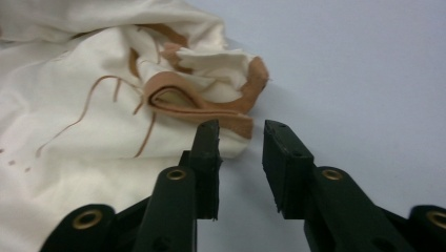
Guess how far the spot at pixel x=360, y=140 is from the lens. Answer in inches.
5.3in.

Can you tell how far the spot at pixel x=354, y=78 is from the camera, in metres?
0.157m.

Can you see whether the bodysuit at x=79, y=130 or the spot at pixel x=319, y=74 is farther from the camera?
The spot at pixel x=319, y=74.

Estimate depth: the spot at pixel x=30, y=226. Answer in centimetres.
9.6cm.

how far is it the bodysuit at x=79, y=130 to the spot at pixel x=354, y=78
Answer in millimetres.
172mm.

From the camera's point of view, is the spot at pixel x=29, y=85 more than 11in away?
No.

